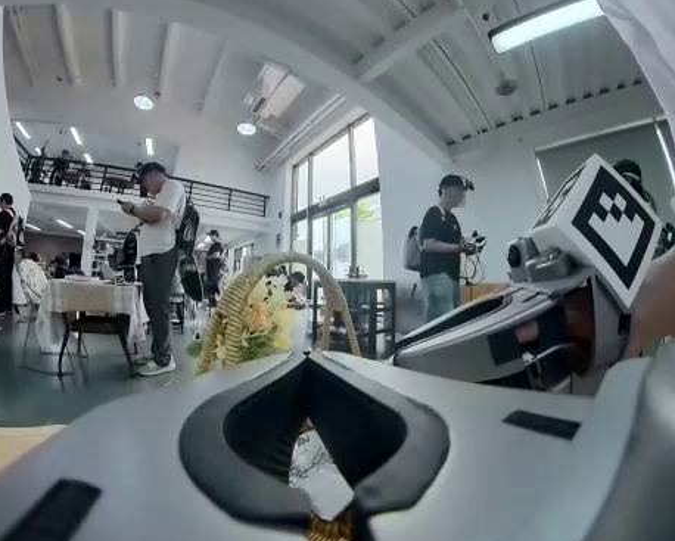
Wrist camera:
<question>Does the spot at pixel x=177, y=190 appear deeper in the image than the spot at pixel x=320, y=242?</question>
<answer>No.</answer>
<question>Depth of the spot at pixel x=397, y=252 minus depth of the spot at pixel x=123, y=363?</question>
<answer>7.4 feet.</answer>
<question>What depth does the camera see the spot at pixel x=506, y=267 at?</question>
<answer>7.8 feet.</answer>
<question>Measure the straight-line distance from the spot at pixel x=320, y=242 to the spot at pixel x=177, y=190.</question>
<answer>13.7 feet.</answer>
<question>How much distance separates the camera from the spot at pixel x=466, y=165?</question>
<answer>8.7 feet.</answer>
